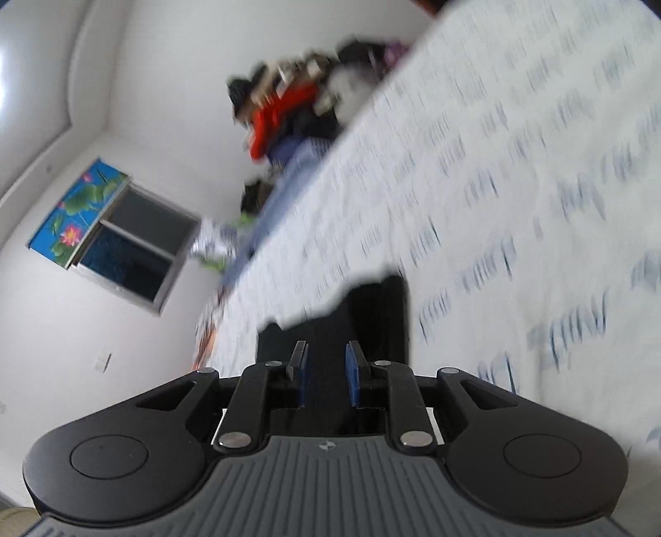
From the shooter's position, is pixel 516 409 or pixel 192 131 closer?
pixel 516 409

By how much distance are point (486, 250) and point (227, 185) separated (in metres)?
3.392

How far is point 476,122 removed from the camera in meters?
0.215

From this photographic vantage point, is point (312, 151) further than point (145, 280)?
No

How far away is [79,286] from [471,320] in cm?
299.5

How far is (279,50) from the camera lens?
6.095 feet

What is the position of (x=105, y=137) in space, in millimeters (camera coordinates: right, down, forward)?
(-2733, -1732, 2646)

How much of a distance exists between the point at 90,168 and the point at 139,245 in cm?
124.1

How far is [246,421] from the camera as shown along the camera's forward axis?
0.063 metres

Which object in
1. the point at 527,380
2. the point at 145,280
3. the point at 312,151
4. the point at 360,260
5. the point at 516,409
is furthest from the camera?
the point at 145,280

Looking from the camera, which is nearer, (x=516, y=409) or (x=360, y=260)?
(x=516, y=409)

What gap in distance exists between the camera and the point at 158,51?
180.6 centimetres

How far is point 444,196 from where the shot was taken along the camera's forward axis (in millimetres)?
224

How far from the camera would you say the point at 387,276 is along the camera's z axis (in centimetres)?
24.9

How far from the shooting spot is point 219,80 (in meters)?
2.095

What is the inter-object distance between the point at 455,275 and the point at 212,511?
18.0 cm

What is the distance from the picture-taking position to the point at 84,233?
88.06 inches

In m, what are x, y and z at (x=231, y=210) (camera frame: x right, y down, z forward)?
(-1.086, -0.757, 3.148)

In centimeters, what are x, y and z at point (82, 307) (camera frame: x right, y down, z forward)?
(-215.6, 23.1, 199.4)

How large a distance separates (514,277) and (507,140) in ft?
0.356

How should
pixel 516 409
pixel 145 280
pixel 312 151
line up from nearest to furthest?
pixel 516 409
pixel 312 151
pixel 145 280

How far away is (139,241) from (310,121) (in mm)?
2004

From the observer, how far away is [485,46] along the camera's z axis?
0.755ft
